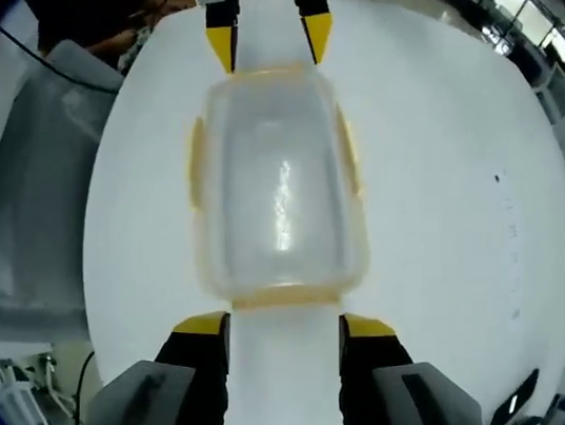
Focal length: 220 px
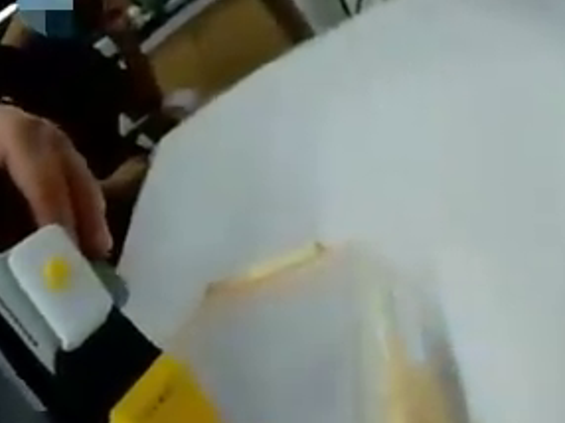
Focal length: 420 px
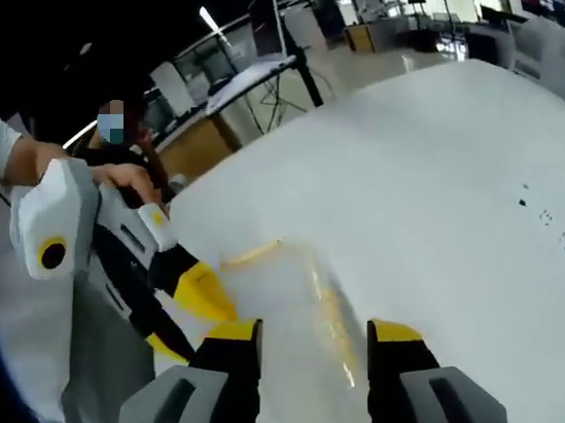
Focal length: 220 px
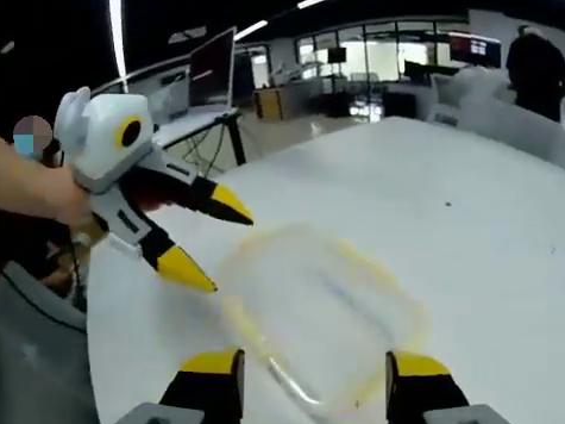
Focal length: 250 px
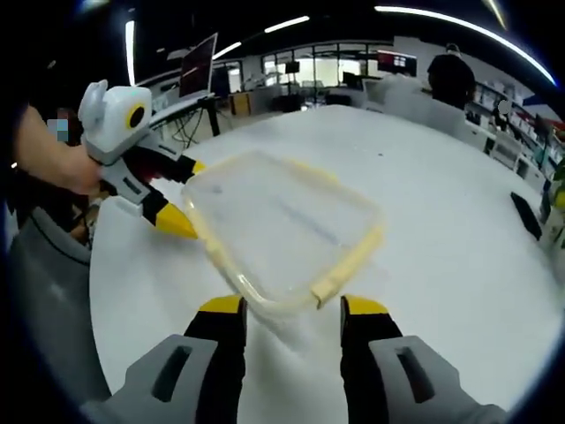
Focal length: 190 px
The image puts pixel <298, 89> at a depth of 4286 mm.
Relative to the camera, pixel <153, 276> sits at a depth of 167 mm.
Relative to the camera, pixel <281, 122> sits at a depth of 608 mm.
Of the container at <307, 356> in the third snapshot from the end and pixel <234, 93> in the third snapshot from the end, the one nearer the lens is the container at <307, 356> in the third snapshot from the end.
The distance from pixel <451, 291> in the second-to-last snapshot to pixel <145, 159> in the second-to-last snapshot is 346 mm.
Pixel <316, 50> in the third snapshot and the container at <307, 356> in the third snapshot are 5799 mm apart.
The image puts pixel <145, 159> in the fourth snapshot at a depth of 215 mm.
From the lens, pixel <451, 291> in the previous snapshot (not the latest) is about 223 mm away.
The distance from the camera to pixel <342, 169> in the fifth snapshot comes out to 312 mm.
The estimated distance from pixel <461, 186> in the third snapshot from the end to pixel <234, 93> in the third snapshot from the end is 541 mm.
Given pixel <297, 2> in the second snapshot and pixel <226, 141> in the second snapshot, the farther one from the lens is pixel <297, 2> in the second snapshot.
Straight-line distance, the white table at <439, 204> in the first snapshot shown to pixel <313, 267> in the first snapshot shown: 160 mm.
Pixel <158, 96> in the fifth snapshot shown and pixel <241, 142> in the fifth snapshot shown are 5700 mm apart.
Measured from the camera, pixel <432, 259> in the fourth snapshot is 270 mm away.
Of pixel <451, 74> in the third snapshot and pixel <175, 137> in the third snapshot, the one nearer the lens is pixel <451, 74> in the third snapshot.
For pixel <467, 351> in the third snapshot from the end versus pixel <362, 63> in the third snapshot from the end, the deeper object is pixel <362, 63> in the third snapshot from the end.
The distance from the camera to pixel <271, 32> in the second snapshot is 1735 mm.
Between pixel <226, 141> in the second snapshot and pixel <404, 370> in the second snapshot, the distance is 345 mm.
